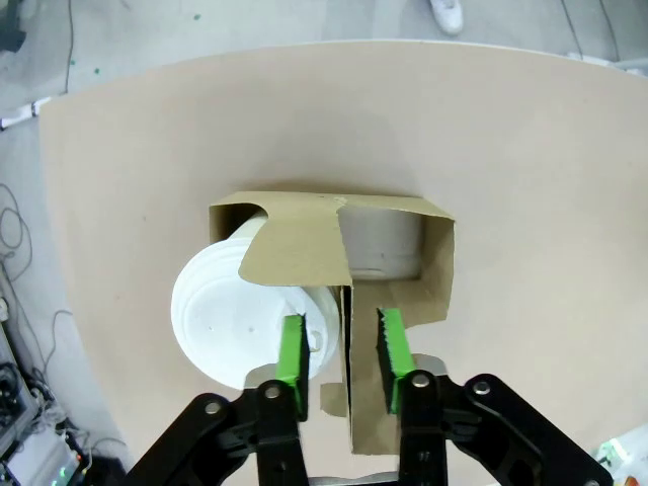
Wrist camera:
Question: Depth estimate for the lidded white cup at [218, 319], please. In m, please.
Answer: It's roughly 0.181 m from the lens.

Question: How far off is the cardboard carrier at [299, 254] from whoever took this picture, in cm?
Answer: Close to 15.7 cm.

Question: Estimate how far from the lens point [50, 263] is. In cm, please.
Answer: About 128.5 cm from the camera.

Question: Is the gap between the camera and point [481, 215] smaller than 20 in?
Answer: yes

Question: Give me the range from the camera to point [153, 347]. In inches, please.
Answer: About 14.8 in.

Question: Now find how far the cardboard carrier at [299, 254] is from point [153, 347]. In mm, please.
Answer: Roughly 307 mm.

